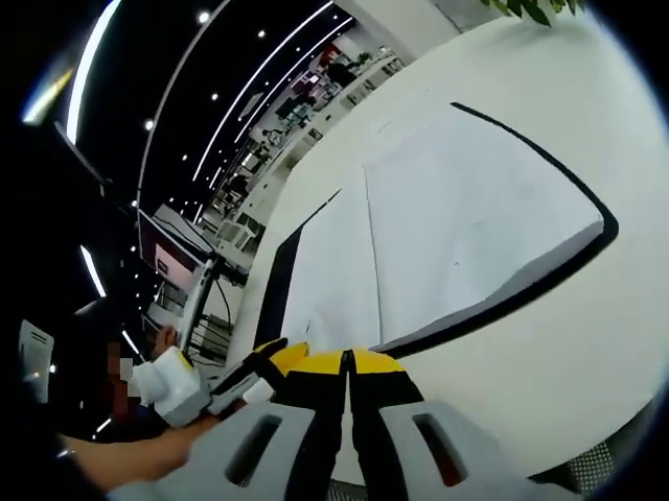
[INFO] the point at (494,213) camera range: 13 cm
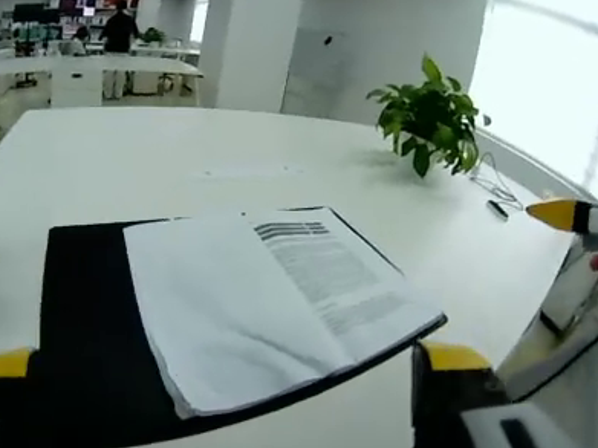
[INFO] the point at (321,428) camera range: 25 cm
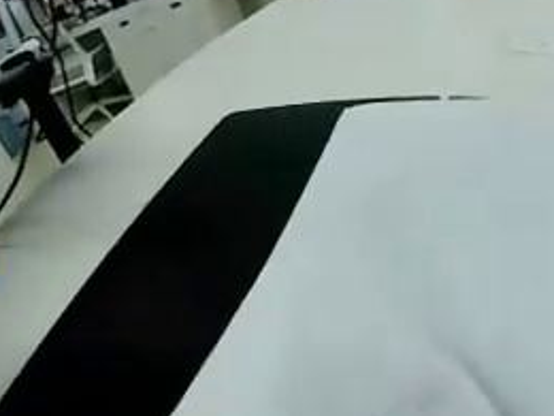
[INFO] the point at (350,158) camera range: 27 cm
